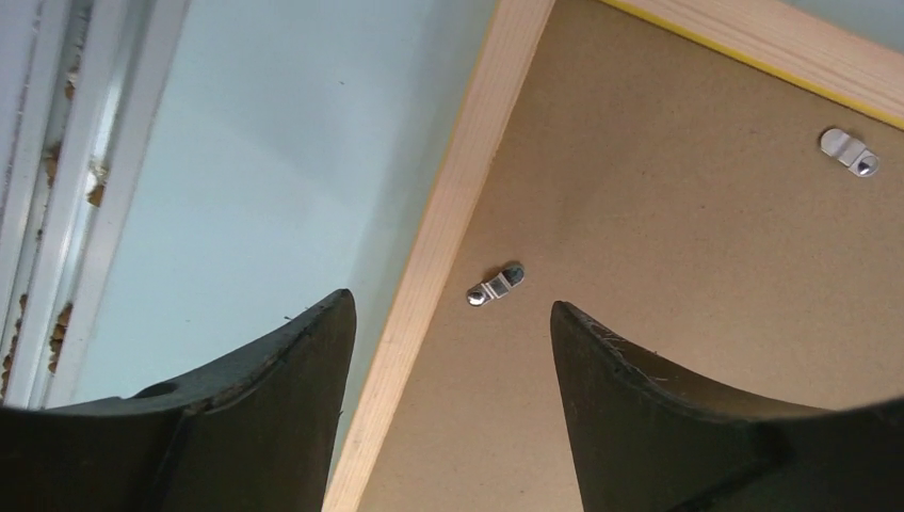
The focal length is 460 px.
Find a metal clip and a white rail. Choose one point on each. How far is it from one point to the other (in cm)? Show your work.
Metal clip: pixel (496, 286), depth ≈ 17.3 cm
White rail: pixel (64, 181), depth ≈ 18.0 cm
Gap in the image plane ≈ 17.6 cm
Depth gap = 18.0 - 17.3 = 0.7 cm
Distance = √(gap in the image plane² + depth gap²) = √(17.6² + 0.7²) = 17.6 cm
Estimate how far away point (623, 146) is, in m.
0.152
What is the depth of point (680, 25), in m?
0.132
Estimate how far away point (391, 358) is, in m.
0.170
